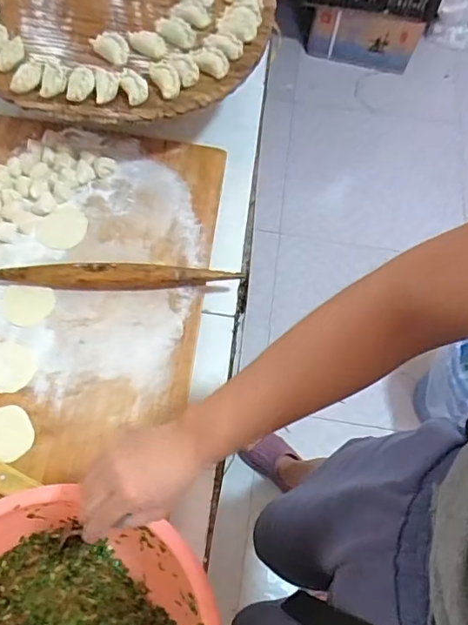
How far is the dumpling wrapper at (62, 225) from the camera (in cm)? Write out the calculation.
Opposite edges: (36, 227), (87, 227)
True size ≈ 7.1 cm
Size in pixels = 87 - 36 = 51 px
Focal length ≈ 510 px
Distance from the camera = focal length * true size / size in pixels = 510 * 7.1 / 51 = 71.0 cm
